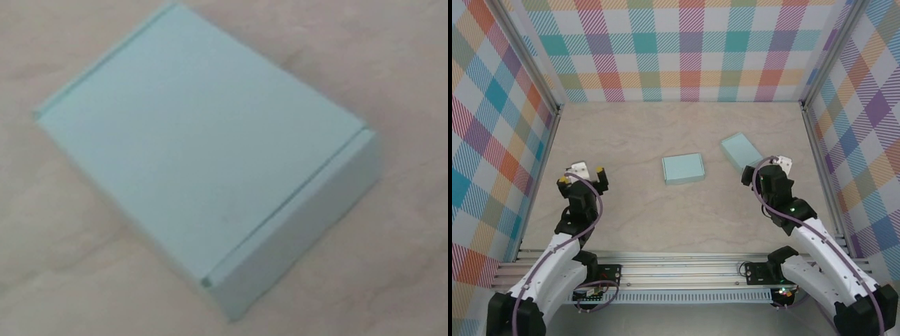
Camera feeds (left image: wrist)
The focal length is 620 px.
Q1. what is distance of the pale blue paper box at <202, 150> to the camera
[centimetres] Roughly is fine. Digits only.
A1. 29

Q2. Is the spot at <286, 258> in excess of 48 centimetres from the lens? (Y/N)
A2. N

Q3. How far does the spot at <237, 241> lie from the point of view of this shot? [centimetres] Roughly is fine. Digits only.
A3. 26

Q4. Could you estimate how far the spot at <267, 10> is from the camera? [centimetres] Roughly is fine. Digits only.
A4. 40

